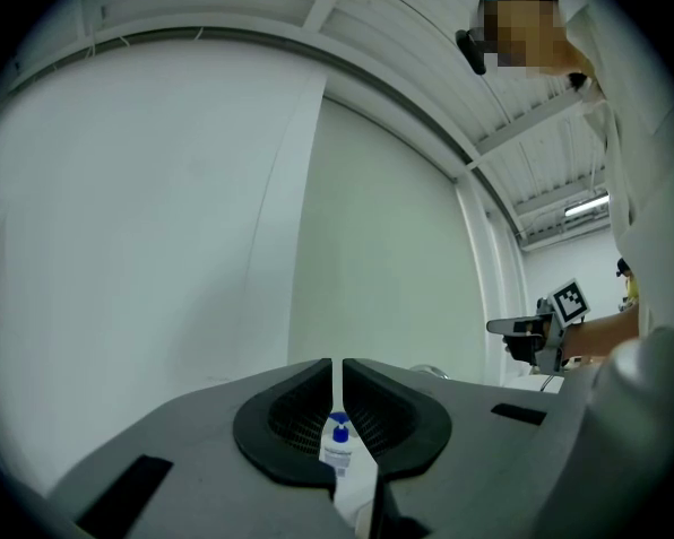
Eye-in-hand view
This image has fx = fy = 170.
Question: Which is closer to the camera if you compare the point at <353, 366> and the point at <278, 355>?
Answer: point at <353, 366>

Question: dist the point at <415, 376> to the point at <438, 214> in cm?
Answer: 130.0

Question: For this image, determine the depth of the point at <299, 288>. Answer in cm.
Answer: 50.0

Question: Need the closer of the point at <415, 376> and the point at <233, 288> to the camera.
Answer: point at <415, 376>

